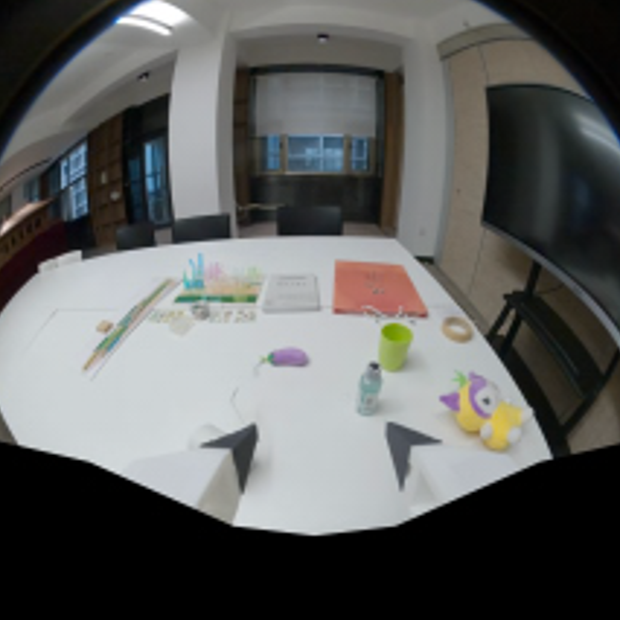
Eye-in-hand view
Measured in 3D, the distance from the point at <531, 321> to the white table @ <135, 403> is 62 inches.
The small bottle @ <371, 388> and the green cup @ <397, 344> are 5 inches apart.
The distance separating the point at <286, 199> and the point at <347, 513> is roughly 196 inches.
